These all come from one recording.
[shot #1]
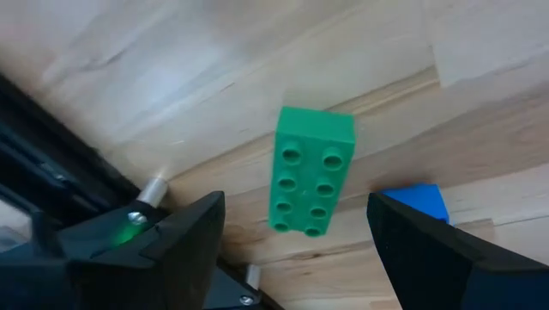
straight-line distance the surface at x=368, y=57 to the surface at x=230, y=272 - 0.16 metres.
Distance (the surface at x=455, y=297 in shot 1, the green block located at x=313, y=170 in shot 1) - 0.07 metres.
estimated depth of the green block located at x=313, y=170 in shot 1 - 0.12 metres.
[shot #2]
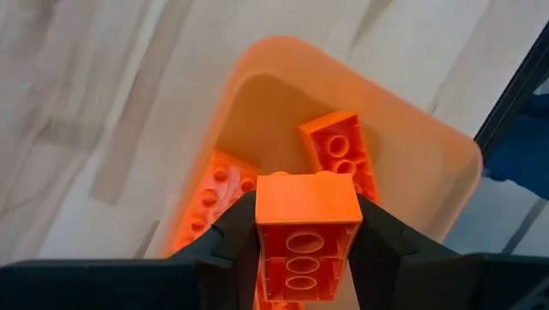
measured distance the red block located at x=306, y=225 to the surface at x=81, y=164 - 0.15 metres.
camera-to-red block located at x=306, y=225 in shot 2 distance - 0.08 metres.
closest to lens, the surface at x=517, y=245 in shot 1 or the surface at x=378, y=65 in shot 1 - The surface at x=378, y=65 in shot 1.
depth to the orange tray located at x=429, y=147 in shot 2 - 0.21 metres.
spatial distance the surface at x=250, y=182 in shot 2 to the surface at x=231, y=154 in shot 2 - 0.03 metres.
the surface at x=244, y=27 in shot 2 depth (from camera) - 0.16 metres.
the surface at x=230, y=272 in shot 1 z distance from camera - 0.19 metres.
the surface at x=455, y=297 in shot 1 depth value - 0.06 metres.
